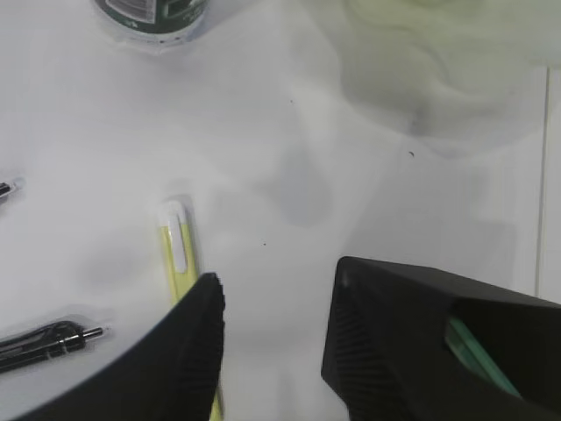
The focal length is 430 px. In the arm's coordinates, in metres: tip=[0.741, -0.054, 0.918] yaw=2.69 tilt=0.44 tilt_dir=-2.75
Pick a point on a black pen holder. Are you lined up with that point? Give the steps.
Black pen holder: at (421, 343)
Going straight down, the gripper lands at: (206, 218)
Gap right in the image ≈ 0.013 m
Gap up in the image ≈ 0.002 m
Image right, in the arm's axes = (cos(yaw), sin(yaw)) = (cos(2.69), sin(2.69)) = (-0.900, 0.436)
Image up, in the arm's axes = (-sin(yaw), cos(yaw)) = (-0.436, -0.900)
Move = gap right × image right + gap up × image up = 0.013 × (-0.900, 0.436) + 0.002 × (-0.436, -0.900) = (-0.013, 0.004) m
Target = tip + move = (0.741, -0.054) + (-0.013, 0.004) = (0.728, -0.050) m
Length of the move = √((-0.013)² + 0.004²) = 0.014 m
Lined up (within 0.02 m)? 0.014 < 0.02, so yes
